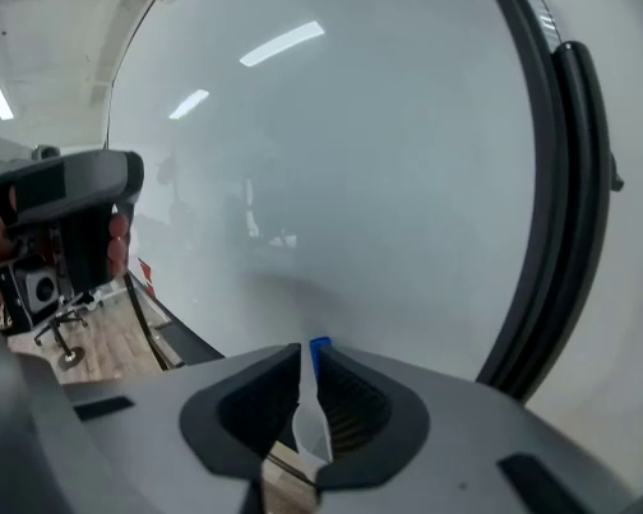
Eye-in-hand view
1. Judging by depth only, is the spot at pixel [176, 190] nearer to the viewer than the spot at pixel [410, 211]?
no
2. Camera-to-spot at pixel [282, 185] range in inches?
5.5in from the camera.
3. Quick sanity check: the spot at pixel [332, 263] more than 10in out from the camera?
no
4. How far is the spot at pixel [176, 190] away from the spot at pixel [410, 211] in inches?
11.4in or so.
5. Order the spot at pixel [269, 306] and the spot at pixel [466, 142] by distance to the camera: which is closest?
It looks like the spot at pixel [466, 142] is nearer.
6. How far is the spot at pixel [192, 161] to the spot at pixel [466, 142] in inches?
I get 10.3in.
